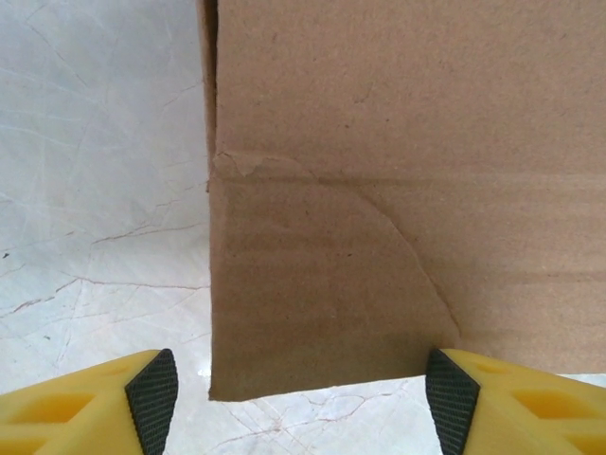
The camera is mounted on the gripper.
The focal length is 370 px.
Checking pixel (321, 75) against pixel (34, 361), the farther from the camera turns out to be pixel (34, 361).
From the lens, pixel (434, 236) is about 0.095 m away.
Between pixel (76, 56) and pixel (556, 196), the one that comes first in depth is pixel (556, 196).
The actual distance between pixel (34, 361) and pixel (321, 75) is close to 0.150 m.
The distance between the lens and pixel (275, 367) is 0.096 m.
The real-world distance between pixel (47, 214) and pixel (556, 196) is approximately 0.164 m.
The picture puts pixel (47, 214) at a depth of 0.135 m.
